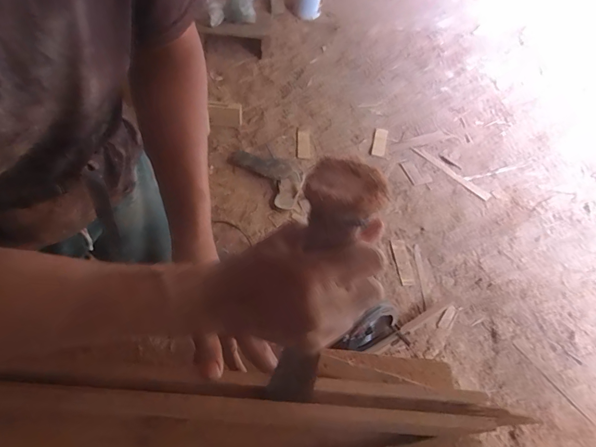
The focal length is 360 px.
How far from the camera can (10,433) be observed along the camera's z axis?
14.84 inches

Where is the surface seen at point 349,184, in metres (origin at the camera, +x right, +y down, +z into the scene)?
(0.030, -0.024, 0.231)

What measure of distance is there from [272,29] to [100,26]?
1.95m

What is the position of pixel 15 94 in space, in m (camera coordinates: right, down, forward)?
(-0.198, -0.090, 0.225)

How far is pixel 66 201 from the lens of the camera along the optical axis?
0.42m

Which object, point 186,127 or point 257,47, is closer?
point 186,127

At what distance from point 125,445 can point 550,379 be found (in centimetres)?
134.7

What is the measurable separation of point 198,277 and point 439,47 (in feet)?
7.23

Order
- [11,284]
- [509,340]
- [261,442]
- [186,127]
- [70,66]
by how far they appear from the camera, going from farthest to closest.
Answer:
[509,340]
[261,442]
[186,127]
[70,66]
[11,284]

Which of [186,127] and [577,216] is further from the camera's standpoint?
[577,216]

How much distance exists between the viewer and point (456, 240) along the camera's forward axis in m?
1.54

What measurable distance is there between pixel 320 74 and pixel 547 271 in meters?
1.32

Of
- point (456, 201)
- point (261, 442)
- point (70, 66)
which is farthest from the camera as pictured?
point (456, 201)

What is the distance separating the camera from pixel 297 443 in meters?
0.43

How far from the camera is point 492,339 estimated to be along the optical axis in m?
1.33

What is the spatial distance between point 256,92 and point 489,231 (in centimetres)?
121.0

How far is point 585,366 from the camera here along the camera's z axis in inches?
51.26

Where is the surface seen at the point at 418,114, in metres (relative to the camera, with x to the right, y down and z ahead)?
(0.590, -0.550, 1.902)

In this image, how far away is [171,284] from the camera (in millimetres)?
267

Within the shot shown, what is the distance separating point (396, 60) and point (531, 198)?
3.267 ft

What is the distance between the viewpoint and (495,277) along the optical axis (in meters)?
1.46

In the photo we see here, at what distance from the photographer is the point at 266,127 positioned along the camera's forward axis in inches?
64.78

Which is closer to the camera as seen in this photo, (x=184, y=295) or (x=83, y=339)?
(x=83, y=339)
